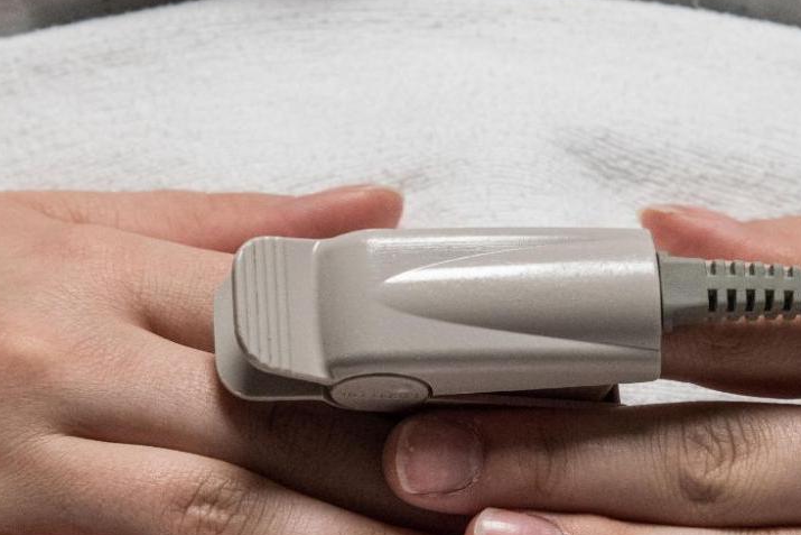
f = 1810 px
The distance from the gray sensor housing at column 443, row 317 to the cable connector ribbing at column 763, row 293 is 0.05m.
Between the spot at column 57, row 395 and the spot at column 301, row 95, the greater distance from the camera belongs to the spot at column 301, row 95.
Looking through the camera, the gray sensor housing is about 0.26m away.
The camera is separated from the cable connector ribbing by 0.27m.
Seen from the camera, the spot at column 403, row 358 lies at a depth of 0.26m.
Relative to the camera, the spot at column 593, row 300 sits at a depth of 0.26m.
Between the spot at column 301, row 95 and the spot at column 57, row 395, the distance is 0.08m.
